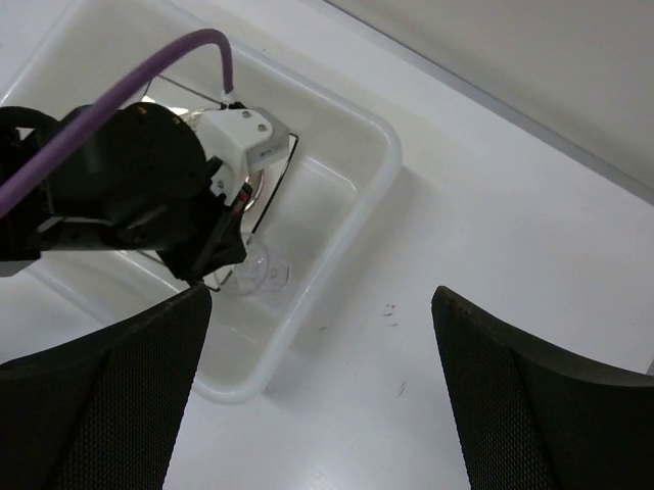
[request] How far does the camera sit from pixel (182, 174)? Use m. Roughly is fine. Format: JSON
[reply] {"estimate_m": 0.23}
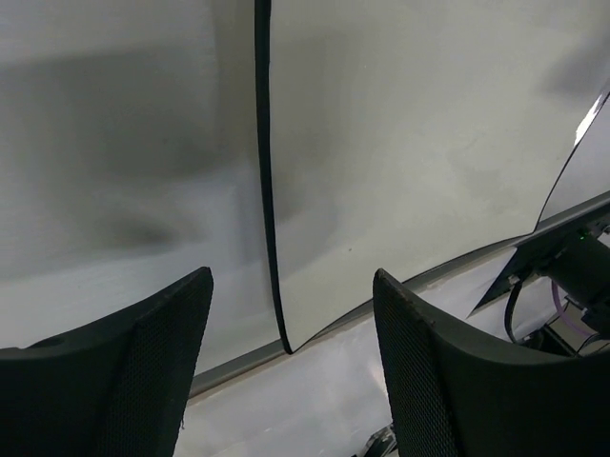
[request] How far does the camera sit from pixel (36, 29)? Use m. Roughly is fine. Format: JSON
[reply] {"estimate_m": 0.09}
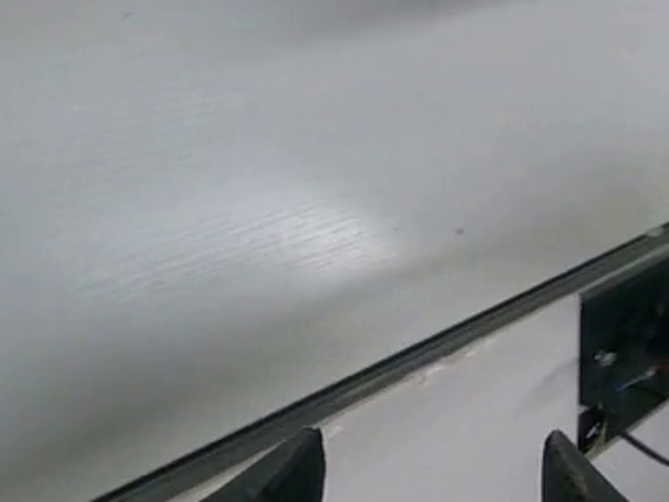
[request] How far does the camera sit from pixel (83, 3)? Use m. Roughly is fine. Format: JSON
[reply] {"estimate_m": 0.28}
